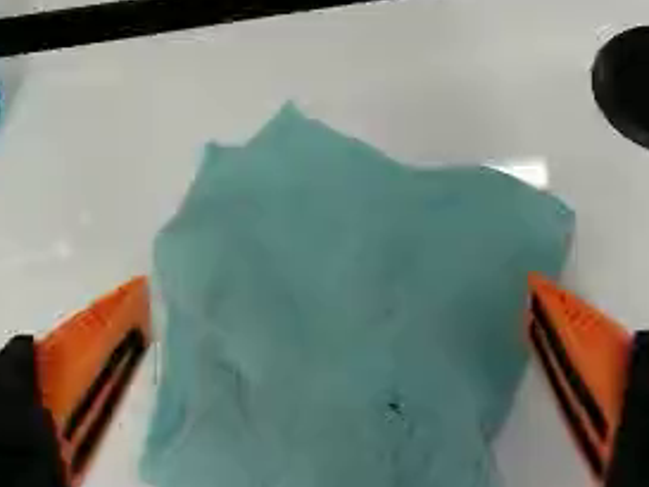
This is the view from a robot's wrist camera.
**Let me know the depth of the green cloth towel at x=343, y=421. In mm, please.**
The distance from the camera to the green cloth towel at x=343, y=421 is 244 mm.

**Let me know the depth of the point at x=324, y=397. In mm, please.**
The distance from the camera to the point at x=324, y=397 is 247 mm.

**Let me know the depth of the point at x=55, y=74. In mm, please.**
The distance from the camera to the point at x=55, y=74 is 354 mm.

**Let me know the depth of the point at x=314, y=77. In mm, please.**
The distance from the camera to the point at x=314, y=77 is 344 mm.

